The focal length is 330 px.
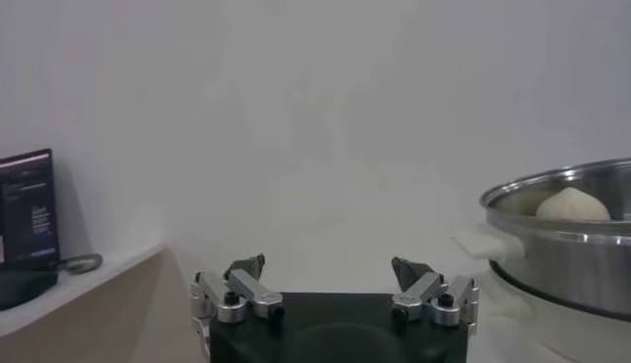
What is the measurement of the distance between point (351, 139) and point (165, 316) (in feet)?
1.877

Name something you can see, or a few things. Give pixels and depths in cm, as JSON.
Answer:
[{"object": "steamer", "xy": [571, 256], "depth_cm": 25.2}]

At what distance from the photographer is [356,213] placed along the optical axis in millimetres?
667

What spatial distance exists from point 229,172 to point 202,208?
100 mm

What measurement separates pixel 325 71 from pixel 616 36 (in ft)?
1.812

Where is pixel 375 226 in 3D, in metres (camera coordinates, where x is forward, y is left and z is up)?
(0.665, -0.122, -0.081)

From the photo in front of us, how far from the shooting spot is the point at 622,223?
227mm

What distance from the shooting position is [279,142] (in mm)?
668

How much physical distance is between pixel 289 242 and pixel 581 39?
0.690m

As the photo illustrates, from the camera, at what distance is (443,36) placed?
62.5 centimetres

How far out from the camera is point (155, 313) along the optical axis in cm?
73.5

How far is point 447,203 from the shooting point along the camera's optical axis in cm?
65.0

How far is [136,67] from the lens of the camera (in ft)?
2.240

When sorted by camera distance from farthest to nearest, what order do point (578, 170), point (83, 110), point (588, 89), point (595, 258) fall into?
point (83, 110)
point (588, 89)
point (578, 170)
point (595, 258)

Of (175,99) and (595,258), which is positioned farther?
(175,99)

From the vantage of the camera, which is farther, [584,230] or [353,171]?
[353,171]

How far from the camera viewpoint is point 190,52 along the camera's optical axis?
2.194 ft

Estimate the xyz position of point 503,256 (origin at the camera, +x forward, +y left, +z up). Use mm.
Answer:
(294, -171, -64)
